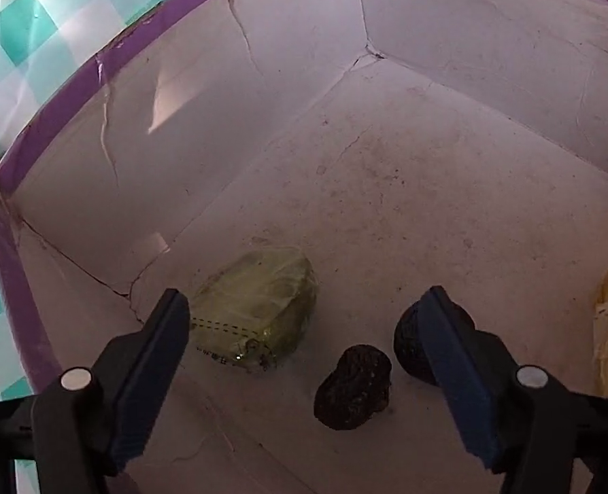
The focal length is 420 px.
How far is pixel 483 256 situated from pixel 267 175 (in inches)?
5.24

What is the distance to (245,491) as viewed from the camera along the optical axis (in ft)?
0.454

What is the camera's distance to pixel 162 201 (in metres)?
0.223

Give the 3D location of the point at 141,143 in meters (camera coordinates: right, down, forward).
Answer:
(-0.081, -0.050, 0.194)

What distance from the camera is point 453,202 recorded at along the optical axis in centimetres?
22.0

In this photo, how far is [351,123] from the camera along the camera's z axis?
0.835ft

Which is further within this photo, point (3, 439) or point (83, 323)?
point (83, 323)

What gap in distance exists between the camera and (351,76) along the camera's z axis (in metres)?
0.271

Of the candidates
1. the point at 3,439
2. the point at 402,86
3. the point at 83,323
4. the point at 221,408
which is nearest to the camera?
the point at 3,439

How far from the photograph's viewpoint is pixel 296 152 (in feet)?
0.828

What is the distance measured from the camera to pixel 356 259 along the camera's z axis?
0.218m

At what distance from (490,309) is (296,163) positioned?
0.139 metres

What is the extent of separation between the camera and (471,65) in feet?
0.743

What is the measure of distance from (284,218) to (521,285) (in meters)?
0.134

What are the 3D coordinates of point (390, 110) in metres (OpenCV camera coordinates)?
(0.055, -0.086, 0.254)

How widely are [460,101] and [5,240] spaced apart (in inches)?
10.28

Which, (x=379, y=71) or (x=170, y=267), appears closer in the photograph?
(x=170, y=267)

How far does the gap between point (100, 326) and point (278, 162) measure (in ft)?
0.471

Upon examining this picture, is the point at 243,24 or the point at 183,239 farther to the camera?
the point at 183,239

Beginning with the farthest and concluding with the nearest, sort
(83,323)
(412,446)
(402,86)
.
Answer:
(402,86) → (412,446) → (83,323)

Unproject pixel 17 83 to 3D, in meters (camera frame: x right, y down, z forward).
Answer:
(-0.274, -0.145, 0.306)

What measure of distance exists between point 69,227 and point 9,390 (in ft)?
0.474

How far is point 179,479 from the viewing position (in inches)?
4.49
